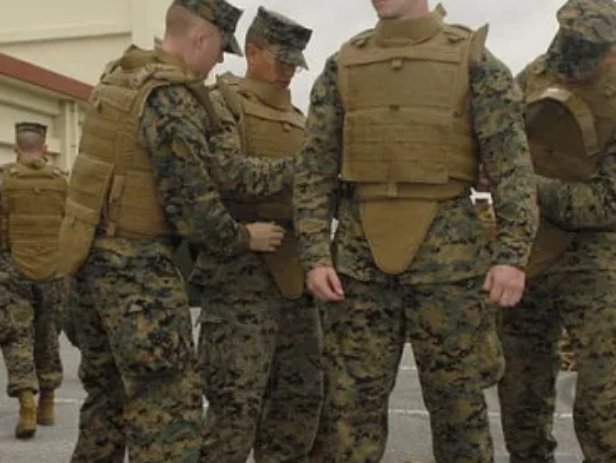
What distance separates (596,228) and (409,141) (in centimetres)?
83

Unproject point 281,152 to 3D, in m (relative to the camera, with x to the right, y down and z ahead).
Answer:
(-0.11, -0.32, 3.84)

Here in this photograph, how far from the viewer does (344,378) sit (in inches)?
126

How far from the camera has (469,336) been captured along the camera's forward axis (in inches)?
123

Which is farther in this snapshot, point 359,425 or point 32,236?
point 32,236

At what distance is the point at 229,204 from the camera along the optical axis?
12.3 feet

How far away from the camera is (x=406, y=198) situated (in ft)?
10.4

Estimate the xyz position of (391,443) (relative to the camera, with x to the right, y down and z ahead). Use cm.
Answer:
(48, 122, 537)

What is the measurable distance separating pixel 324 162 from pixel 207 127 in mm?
438

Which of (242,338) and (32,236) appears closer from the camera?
(242,338)

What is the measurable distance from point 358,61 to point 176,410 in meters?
1.36

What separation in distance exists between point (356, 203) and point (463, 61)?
60cm

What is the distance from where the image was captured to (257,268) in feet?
11.8

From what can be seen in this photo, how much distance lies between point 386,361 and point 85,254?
111 centimetres

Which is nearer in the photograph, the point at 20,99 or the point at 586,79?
the point at 586,79

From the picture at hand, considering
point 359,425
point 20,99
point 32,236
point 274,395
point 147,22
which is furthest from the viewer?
point 147,22

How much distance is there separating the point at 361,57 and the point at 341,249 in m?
0.67

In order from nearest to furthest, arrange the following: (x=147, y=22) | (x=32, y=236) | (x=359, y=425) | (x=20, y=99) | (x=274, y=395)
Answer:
(x=359, y=425)
(x=274, y=395)
(x=32, y=236)
(x=20, y=99)
(x=147, y=22)

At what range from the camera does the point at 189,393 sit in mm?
3196

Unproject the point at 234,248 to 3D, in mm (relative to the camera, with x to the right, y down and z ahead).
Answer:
(-270, 62, 3414)

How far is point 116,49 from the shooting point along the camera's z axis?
23.4 metres

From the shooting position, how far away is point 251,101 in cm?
384

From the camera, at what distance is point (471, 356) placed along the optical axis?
3.14 metres
